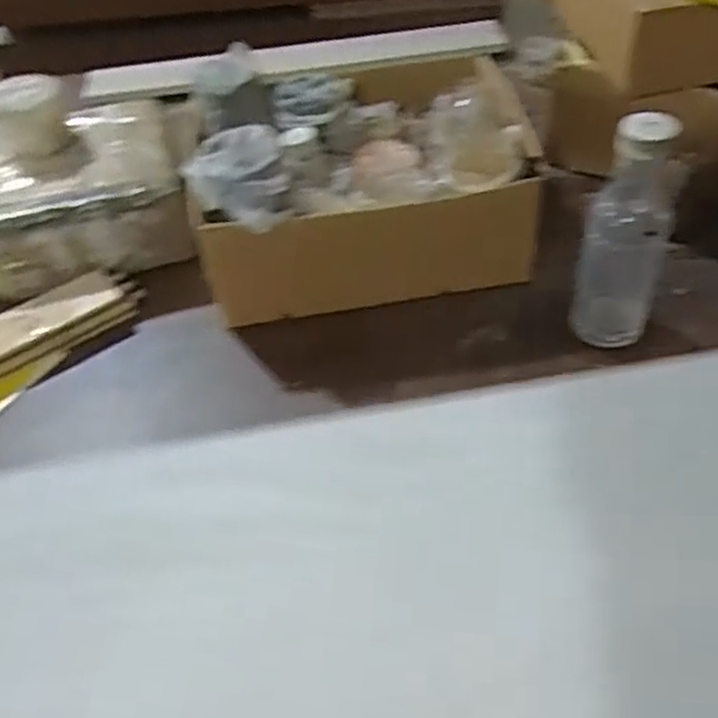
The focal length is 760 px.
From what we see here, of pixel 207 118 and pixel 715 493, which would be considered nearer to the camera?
pixel 715 493

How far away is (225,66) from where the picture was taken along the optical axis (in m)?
0.737

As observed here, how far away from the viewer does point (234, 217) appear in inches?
25.56

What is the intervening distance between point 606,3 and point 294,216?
1.214ft

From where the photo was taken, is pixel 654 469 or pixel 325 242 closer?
pixel 654 469

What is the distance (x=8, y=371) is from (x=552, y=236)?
1.738ft

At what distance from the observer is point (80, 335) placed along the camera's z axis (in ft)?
2.351

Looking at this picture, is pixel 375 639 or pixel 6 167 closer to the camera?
pixel 375 639

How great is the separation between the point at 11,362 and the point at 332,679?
504mm

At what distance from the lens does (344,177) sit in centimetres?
73.0

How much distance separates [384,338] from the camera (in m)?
0.710

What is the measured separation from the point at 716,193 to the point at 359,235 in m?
0.356

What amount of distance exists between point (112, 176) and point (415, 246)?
0.307 metres

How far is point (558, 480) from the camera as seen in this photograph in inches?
12.09

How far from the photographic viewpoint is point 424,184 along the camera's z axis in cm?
70.7

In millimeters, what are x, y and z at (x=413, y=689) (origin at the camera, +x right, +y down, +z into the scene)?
(22, 136, 314)

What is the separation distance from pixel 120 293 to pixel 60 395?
0.369ft

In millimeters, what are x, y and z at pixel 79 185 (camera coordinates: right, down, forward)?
(-271, -168, 741)

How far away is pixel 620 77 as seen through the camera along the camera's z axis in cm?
73.1

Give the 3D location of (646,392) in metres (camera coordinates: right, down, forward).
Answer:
(0.124, 0.014, 0.328)

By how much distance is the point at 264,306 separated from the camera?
71.2 centimetres
